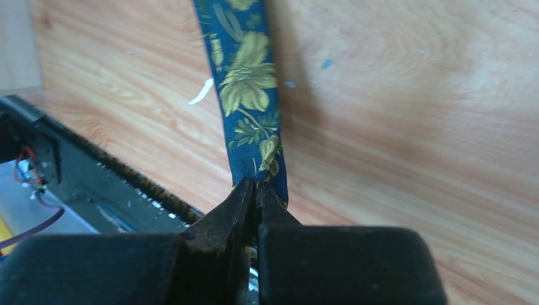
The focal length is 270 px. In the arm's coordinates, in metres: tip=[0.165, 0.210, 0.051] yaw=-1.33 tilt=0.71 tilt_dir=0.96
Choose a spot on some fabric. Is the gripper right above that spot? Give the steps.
Fabric: pixel (232, 21)
Spot straight below the gripper: (288, 158)
Gap right in the picture ≈ -0.030 m
Gap up in the picture ≈ 0.085 m
Picture right, in the arm's axes = (cos(yaw), sin(yaw)) = (cos(-1.33), sin(-1.33)) = (0.238, -0.971)
Picture up, in the arm's axes = (-sin(yaw), cos(yaw)) = (0.971, 0.238)
Move = gap right * picture right + gap up * picture up = -0.030 * (0.238, -0.971) + 0.085 * (0.971, 0.238) = (0.075, 0.049) m
Goal = tip + move = (0.165, 0.210) + (0.075, 0.049) = (0.240, 0.259) m
Distance to move = sqrt(0.075^2 + 0.049^2) = 0.090 m
Lined up (within 0.02 m)? 0.090 >= 0.02, so no
